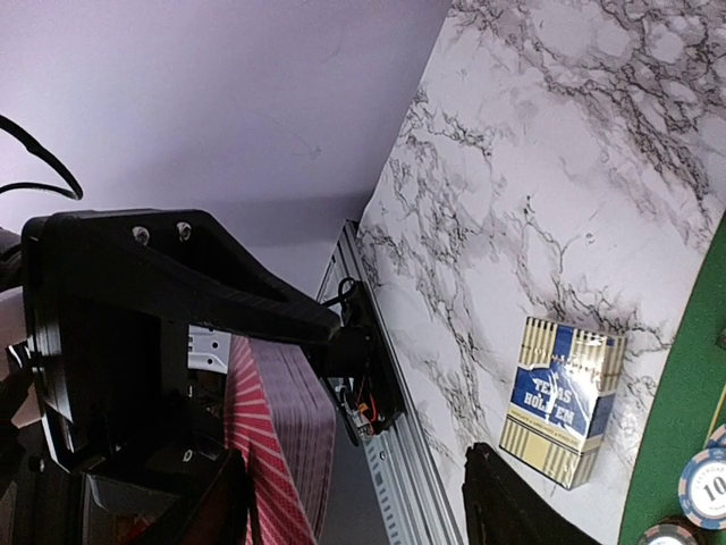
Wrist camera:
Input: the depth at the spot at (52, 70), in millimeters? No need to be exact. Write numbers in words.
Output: Three hundred forty-one millimetres.
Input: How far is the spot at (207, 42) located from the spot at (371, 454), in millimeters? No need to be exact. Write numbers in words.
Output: Five hundred twenty-eight millimetres.
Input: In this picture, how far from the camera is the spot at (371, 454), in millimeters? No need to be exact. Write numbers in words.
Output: Four hundred thirty-seven millimetres.
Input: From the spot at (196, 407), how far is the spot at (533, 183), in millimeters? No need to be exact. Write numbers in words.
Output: Two hundred fifty-five millimetres.
